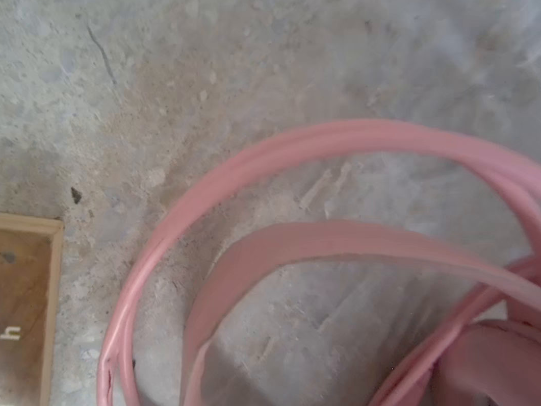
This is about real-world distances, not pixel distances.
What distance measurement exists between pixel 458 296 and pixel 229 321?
0.378ft

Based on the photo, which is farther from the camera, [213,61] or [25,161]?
[213,61]

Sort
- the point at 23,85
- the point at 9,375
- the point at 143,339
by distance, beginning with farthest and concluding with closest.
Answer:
the point at 143,339 > the point at 23,85 > the point at 9,375

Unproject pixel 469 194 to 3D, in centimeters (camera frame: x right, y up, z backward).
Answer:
(8.4, 0.1, -19.0)

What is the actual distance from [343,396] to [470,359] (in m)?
0.054

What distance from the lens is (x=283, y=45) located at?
146 millimetres

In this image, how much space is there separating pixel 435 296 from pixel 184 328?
12.2 cm

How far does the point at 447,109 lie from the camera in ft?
0.589

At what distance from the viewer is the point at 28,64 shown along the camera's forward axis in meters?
0.106

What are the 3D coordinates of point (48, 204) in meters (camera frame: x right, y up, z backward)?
(-0.082, 0.000, -0.111)

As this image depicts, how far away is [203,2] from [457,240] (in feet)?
0.493

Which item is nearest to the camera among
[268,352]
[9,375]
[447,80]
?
[9,375]

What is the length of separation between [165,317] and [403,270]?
0.369 ft

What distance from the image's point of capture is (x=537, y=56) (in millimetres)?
194

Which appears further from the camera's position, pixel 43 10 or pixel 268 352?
pixel 268 352

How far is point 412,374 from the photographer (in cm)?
17.1

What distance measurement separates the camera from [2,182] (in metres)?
0.103

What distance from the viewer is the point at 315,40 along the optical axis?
0.496 feet

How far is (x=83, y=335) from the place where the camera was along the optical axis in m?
0.119

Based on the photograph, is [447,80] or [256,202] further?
[447,80]

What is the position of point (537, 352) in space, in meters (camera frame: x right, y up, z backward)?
(0.084, -0.048, -0.140)

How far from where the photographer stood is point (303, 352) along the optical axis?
0.164 m

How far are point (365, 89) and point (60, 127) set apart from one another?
0.122m
